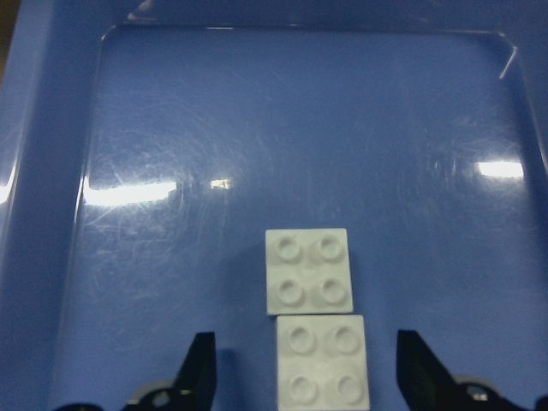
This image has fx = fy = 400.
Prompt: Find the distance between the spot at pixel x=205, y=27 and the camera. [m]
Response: 0.21

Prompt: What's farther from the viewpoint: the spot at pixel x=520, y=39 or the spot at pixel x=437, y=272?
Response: spot at pixel x=520, y=39

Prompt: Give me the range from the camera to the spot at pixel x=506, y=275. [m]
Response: 0.17

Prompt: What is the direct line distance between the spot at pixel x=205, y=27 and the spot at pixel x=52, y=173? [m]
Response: 0.10

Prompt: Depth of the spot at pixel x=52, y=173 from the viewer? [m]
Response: 0.16

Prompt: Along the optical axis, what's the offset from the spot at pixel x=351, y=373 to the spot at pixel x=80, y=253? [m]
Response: 0.03

